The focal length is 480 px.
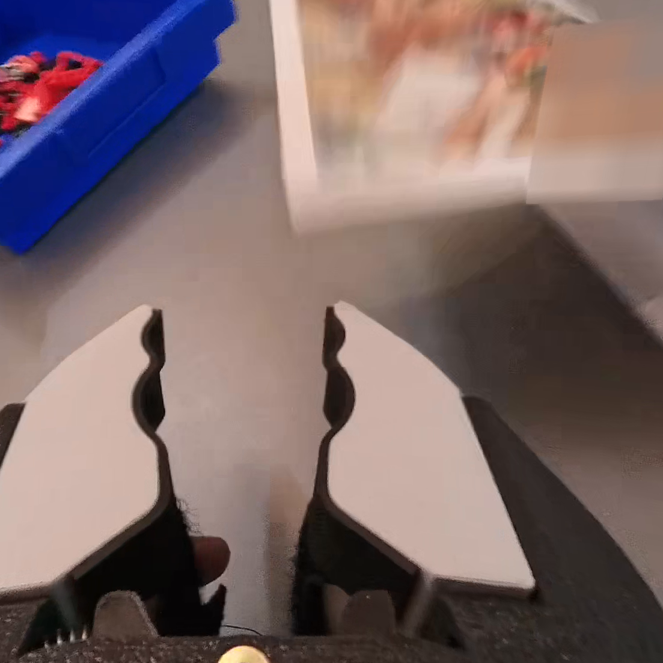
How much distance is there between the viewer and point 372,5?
6.37 inches

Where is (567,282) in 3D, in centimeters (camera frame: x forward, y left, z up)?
(20.8, -8.7, 1.8)

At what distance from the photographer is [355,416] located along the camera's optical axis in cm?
9.0

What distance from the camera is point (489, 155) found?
130mm

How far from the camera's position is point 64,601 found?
56 millimetres

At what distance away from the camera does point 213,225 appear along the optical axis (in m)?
0.249

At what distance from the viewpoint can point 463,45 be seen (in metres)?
0.151

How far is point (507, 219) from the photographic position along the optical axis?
230mm

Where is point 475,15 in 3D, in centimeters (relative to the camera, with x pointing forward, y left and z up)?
(15.6, -3.9, 9.3)

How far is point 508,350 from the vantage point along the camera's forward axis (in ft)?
0.633

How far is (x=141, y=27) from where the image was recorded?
335 millimetres

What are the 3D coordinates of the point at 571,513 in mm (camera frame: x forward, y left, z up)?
(77, -33, -27)
